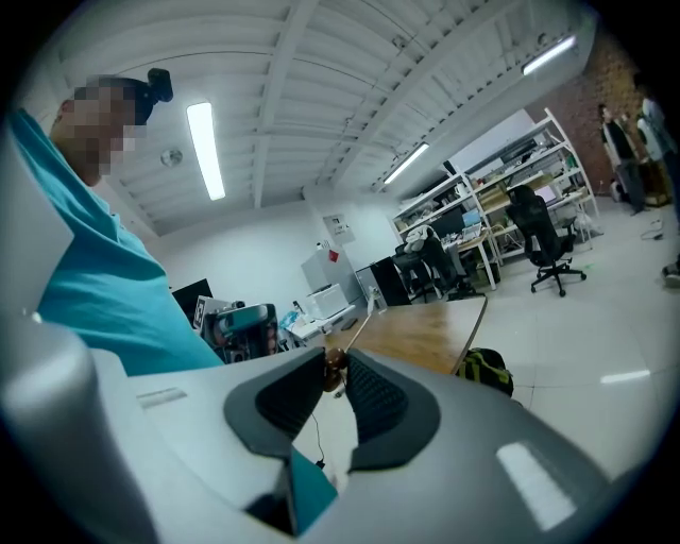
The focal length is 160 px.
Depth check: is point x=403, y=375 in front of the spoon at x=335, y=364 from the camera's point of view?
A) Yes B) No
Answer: A) Yes
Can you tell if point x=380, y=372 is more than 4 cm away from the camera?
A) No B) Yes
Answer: B) Yes
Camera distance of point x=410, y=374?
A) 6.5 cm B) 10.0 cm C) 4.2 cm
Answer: A) 6.5 cm
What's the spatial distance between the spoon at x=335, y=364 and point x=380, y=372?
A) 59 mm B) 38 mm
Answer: B) 38 mm
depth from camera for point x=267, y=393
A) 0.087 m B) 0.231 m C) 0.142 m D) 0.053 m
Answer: D) 0.053 m
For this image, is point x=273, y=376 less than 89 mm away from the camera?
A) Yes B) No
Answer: A) Yes
